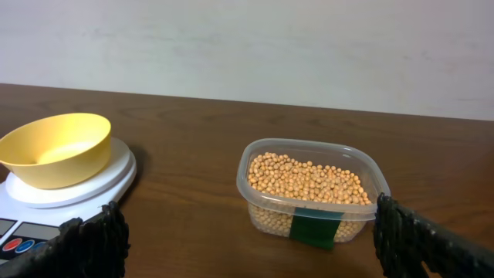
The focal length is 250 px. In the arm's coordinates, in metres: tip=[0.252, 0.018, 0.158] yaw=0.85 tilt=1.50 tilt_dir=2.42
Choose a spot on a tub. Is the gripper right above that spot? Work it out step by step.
Tub: at (275, 219)
Going straight down, the gripper lands: below the picture
Error right in the picture ≈ 0.035 m
Error up in the picture ≈ 0.125 m
Picture right, in the arm's axes = (cos(yaw), sin(yaw)) = (cos(0.85), sin(0.85)) = (0.660, 0.751)
Picture up, in the arm's axes = (-sin(yaw), cos(yaw)) = (-0.751, 0.660)
Move = error right × picture right + error up × picture up = 0.035 × (0.660, 0.751) + 0.125 × (-0.751, 0.660) = (-0.071, 0.109) m
New position = tip + move = (0.252, 0.018) + (-0.071, 0.109) = (0.181, 0.127) m
Length of the move = √((-0.071)² + 0.109²) = 0.130 m
Lined up (within 0.02 m)? 0.130 ≥ 0.02, so no
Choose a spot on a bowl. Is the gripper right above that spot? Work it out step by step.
Bowl: at (56, 147)
Going straight down, the gripper lands: below the picture
Error right in the picture ≈ -0.256 m
Error up in the picture ≈ 0.223 m
Picture right, in the arm's axes = (cos(yaw), sin(yaw)) = (cos(0.85), sin(0.85)) = (0.660, 0.751)
Picture up, in the arm's axes = (-sin(yaw), cos(yaw)) = (-0.751, 0.660)
Move = error right × picture right + error up × picture up = -0.256 × (0.660, 0.751) + 0.223 × (-0.751, 0.660) = (-0.336, -0.045) m
New position = tip + move = (0.252, 0.018) + (-0.336, -0.045) = (-0.084, -0.027) m
Length of the move = √((-0.336)² + (-0.045)²) = 0.339 m
Lined up (within 0.02 m)? 0.339 ≥ 0.02, so no
